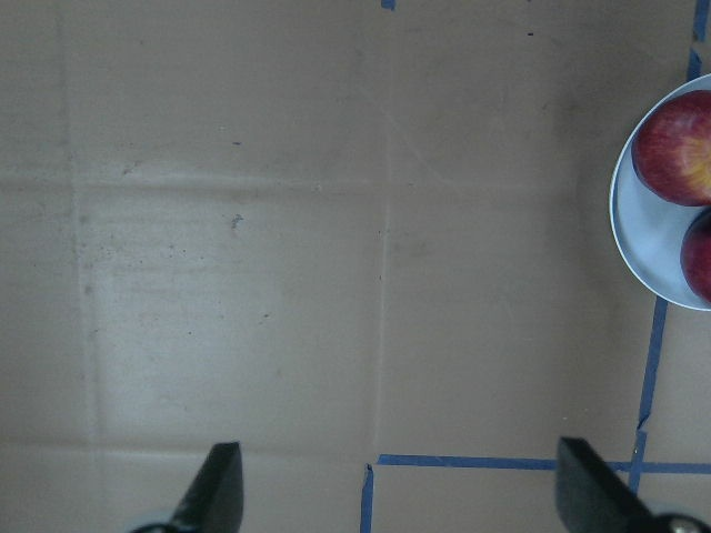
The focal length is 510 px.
Query: I'd like the distance from the camera to the spot at pixel (459, 166). Answer in mm.
Result: 408 mm
Query: depth check: the spot at pixel (59, 484) beyond the spot at pixel (651, 68)? True or false?
Result: True
Query: Find the distance between the spot at pixel (41, 410) and the spot at pixel (559, 255). Answer in mm.
Result: 464 mm
Query: Can you tell how far the spot at pixel (174, 307) is from the camera in mm?
Result: 431 mm
Query: Find the distance between the spot at pixel (559, 255) and the camera. Answer in mm.
Result: 421 mm
Query: How far apart are the spot at pixel (596, 247) and the spot at pixel (459, 166) in real space, point to point in mm?
Result: 131 mm
Query: Give the depth of the spot at pixel (41, 410) relative to the camera. Answer in mm.
Result: 449 mm
